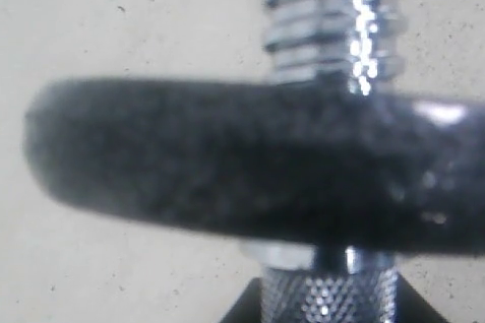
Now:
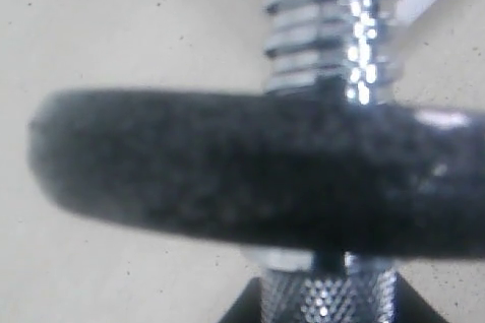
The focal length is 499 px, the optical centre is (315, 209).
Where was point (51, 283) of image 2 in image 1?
[45, 212]
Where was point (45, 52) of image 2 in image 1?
out of view
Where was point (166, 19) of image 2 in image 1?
out of view
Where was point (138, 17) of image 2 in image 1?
out of view
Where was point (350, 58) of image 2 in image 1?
moved
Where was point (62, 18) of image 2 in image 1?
out of view
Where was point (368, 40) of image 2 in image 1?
moved
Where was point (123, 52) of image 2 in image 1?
out of view
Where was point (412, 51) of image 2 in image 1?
out of view
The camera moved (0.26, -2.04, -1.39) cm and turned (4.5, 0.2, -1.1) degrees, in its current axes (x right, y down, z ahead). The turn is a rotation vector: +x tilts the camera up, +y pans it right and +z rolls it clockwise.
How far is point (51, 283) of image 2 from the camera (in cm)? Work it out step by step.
Match in image 1: (45, 212)
Lens distortion: small
With the camera's turn undone = (45, 212) rotated by (-4.5, -0.2, 1.1) degrees = (42, 246)
Shift in y = 246 - 283 = -37 px
Pixels from centre = 246 - 209 = 37 px
Depth = (focal length * move down - pixels from centre * move ahead) / shift = (499 * (-2.04) - 37 * (-1.39)) / (-37) = (-1017.96 - (-51.43)) / (-37) = -966.53 / (-37) = 26.1 cm
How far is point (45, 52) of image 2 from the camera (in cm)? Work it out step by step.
Match in image 1: out of view, so can't triangulate
Depth: about 31.9 cm
